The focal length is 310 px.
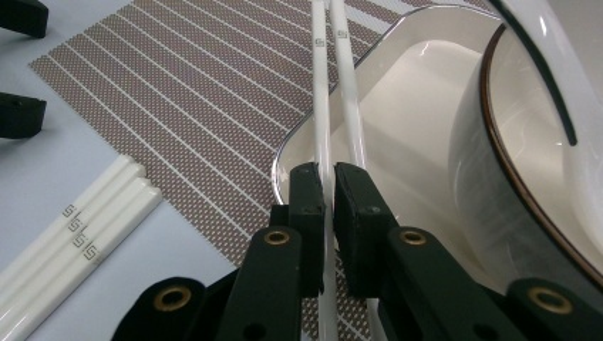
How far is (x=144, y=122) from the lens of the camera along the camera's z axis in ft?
0.53

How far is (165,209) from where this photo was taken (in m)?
0.14

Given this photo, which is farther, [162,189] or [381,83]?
[381,83]

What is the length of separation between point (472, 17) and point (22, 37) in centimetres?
28.0

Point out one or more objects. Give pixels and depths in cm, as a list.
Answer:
- white dish [404, 115]: 15.2 cm

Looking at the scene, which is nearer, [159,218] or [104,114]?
[159,218]

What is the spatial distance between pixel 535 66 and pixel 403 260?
6.6cm

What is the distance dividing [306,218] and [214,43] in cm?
15.5

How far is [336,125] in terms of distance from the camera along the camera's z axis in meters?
0.15

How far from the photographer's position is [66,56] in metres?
0.19

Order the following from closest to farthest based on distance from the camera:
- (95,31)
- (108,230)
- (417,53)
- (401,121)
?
(108,230), (401,121), (417,53), (95,31)

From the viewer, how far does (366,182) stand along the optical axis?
88 mm

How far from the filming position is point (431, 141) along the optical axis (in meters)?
0.14

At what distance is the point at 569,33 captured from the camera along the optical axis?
4.01 inches

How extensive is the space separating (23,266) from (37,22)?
0.16 meters

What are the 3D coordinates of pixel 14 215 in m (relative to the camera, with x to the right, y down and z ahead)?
(-0.131, 0.021, 0.141)

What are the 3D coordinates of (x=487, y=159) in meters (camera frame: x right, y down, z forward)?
(0.042, -0.002, 0.069)

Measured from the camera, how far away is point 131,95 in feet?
0.57
